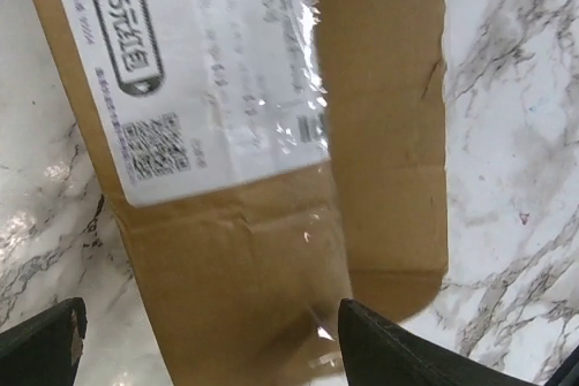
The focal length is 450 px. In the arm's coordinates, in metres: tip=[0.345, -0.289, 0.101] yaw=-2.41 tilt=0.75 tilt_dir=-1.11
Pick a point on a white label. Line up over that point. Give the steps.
White label: pixel (198, 62)
Spot straight below the gripper: (208, 308)
Gap right in the image ~ -0.005 m
Gap up in the image ~ 0.073 m
Image right, in the arm's axes = (cos(yaw), sin(yaw)) = (cos(-2.41), sin(-2.41)) = (-0.744, -0.668)
Image up, in the arm's axes = (-sin(yaw), cos(yaw)) = (0.668, -0.744)
Move = gap right * image right + gap up * image up = -0.005 * (-0.744, -0.668) + 0.073 * (0.668, -0.744) = (0.052, -0.051) m
New position = tip + move = (0.345, -0.289) + (0.052, -0.051) = (0.397, -0.340) m
Length of the move = sqrt(0.052**2 + (-0.051)**2) = 0.073 m
Lined up to begin with (within 0.02 m)? 0.073 >= 0.02, so no
